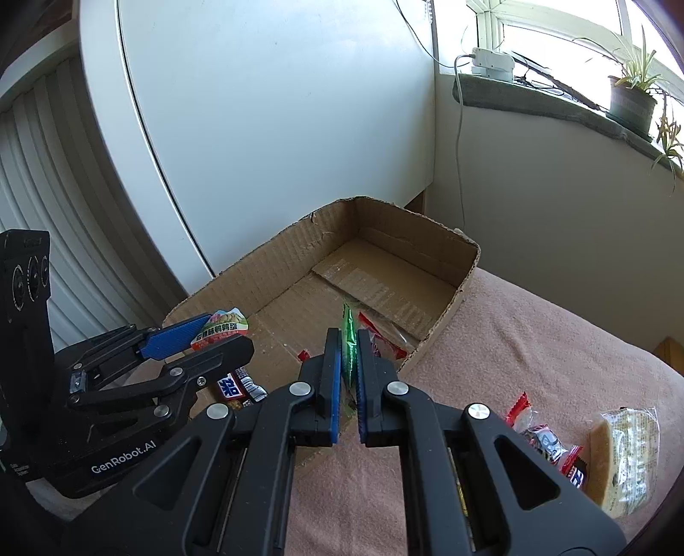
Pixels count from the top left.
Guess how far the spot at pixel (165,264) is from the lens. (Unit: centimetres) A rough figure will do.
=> Roughly 23 cm from the viewpoint.
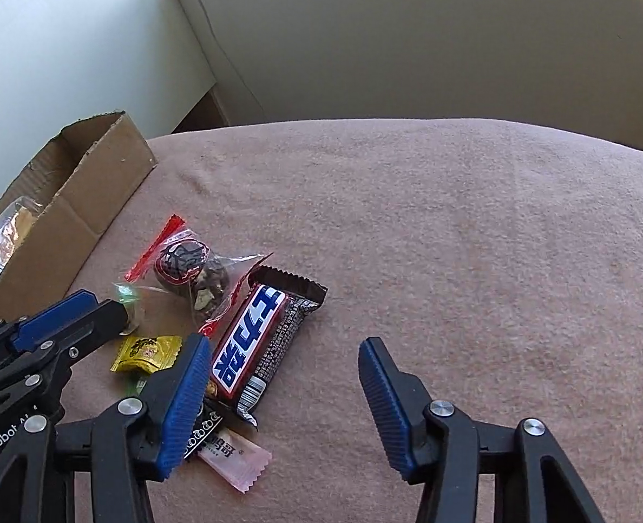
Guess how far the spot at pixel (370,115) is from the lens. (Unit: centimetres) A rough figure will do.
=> Roughly 66 cm from the viewpoint.
